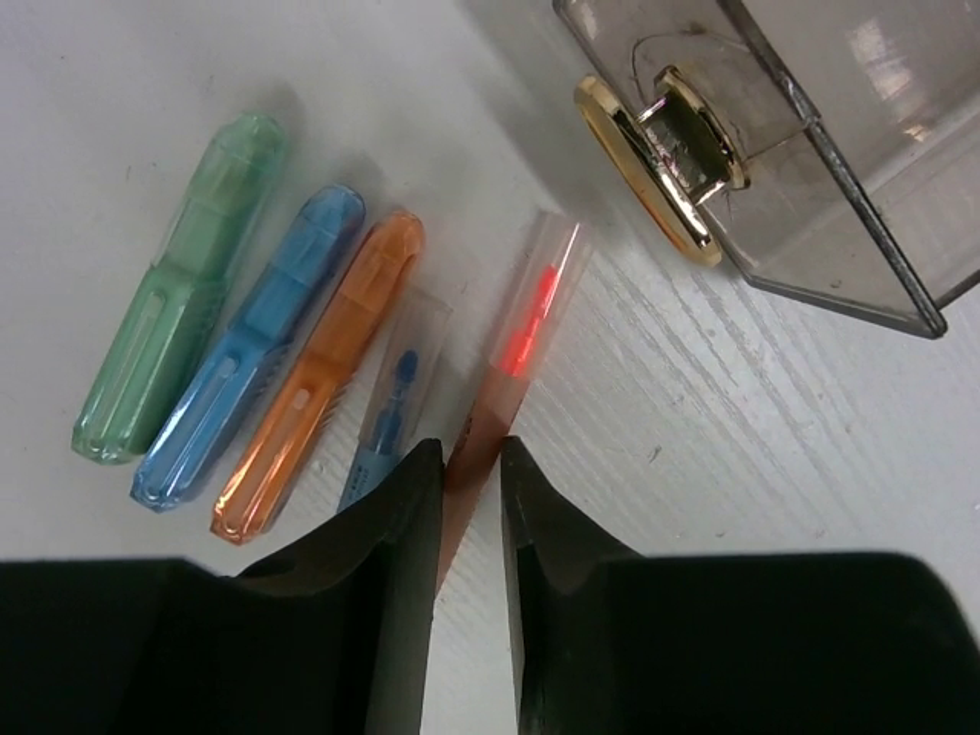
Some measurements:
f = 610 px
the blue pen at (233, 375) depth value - 13cm
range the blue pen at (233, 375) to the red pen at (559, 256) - 8cm
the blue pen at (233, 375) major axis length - 8cm
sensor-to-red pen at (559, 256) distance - 14cm
